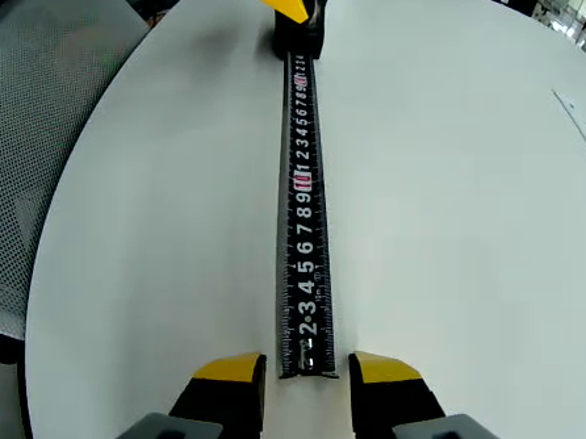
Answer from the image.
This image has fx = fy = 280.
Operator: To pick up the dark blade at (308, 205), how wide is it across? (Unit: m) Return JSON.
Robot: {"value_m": 0.024}
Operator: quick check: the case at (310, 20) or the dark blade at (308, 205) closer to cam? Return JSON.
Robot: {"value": "dark blade"}
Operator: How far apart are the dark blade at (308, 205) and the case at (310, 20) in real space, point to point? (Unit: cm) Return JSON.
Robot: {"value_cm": 17.5}
